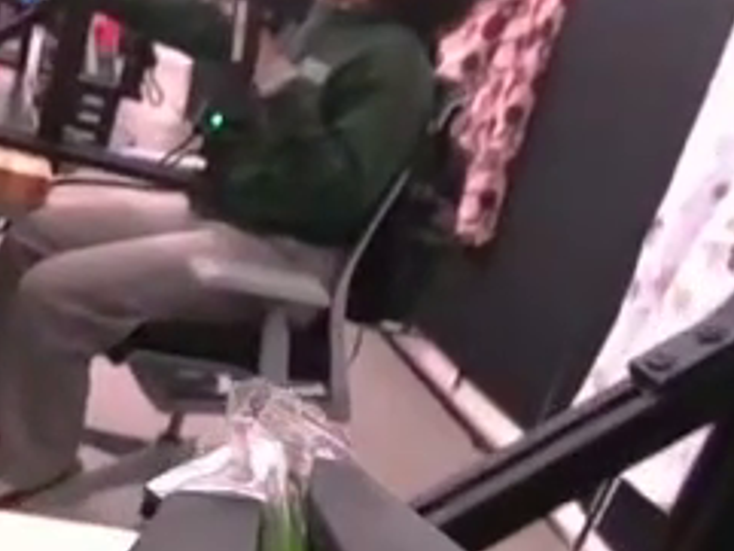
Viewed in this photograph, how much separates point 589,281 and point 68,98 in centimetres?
207.3

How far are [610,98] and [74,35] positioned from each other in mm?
2247

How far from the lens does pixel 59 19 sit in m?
1.378

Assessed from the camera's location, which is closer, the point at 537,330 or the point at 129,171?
the point at 129,171

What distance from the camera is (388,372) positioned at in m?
3.671

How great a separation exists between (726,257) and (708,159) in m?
0.307

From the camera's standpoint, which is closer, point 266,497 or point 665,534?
point 266,497

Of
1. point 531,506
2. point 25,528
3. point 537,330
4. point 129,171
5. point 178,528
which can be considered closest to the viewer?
point 178,528

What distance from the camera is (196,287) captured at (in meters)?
1.567

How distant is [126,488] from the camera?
6.195 ft

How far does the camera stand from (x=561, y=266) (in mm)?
3318

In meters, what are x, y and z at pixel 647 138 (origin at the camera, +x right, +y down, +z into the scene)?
(0.797, -0.396, 3.102)

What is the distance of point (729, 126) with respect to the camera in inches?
110.40

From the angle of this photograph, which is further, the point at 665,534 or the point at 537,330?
the point at 537,330

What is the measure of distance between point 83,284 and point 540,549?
167.4cm

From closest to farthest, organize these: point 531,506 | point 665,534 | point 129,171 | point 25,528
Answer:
point 531,506 → point 665,534 → point 25,528 → point 129,171

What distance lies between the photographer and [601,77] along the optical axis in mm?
3388

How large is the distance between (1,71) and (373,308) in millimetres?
791

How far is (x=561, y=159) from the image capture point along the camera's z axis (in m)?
3.461

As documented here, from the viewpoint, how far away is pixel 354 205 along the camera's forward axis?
1658 mm

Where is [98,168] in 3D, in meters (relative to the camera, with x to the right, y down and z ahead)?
(-0.408, -0.163, 1.467)

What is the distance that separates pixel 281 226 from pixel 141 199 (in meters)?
0.234

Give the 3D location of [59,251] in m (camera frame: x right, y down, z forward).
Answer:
(-0.496, -0.041, 1.540)
